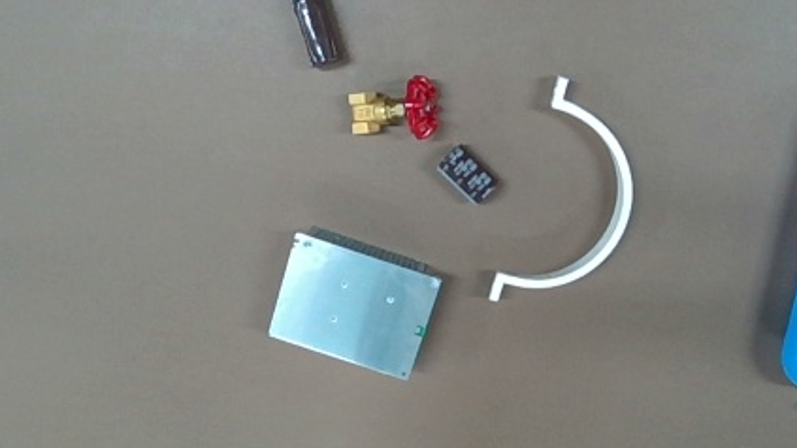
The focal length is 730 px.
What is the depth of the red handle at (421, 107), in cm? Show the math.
Real size ≈ 5.0 cm
Edges: (421, 76), (421, 138)
Size in the image = 138 − 76 = 62 px
Distance = focal length × real size / size in the image = 730 × 5.0 / 62 = 58.9 cm
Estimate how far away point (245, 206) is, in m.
0.660
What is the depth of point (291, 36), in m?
0.625
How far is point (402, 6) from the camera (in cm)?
61.3
